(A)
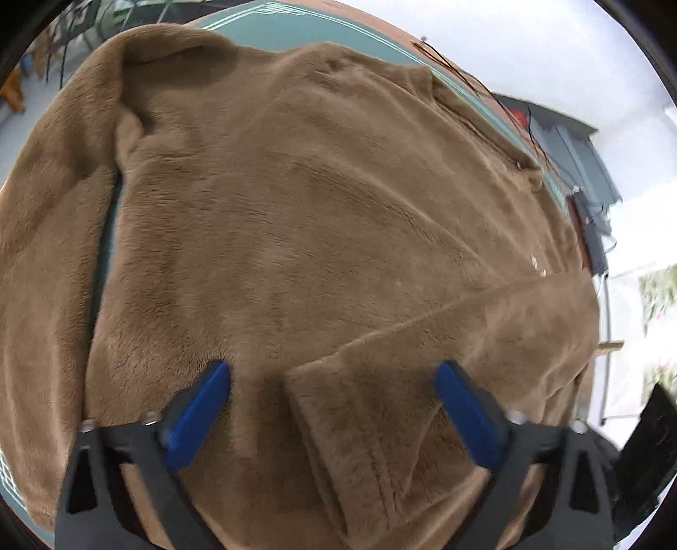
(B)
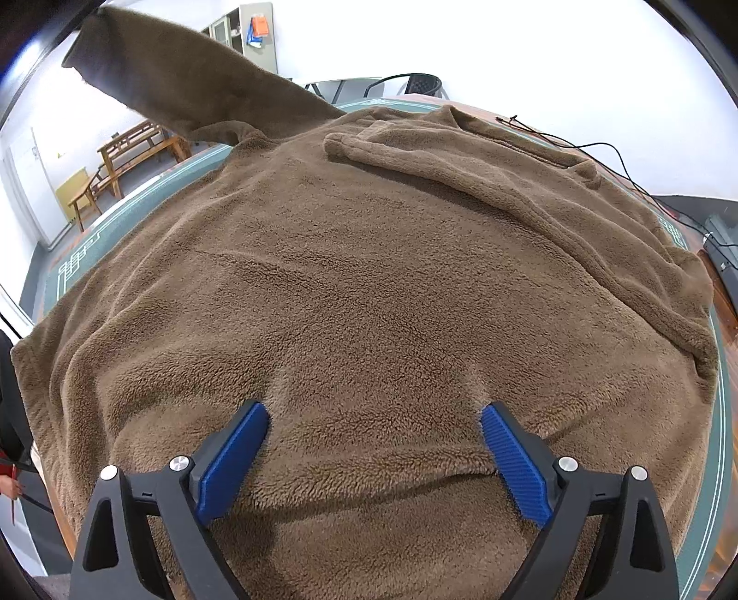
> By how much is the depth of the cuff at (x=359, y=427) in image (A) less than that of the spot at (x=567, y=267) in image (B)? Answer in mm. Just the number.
35
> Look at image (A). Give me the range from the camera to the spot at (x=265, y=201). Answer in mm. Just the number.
123
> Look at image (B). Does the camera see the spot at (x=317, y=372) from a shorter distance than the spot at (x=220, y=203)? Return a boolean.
True
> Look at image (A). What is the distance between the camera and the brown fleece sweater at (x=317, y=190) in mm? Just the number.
136
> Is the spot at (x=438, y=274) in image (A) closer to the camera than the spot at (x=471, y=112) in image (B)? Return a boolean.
True
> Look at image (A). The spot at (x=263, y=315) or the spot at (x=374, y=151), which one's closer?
spot at (x=263, y=315)
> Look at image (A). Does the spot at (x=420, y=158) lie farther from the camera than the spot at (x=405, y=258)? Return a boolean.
True
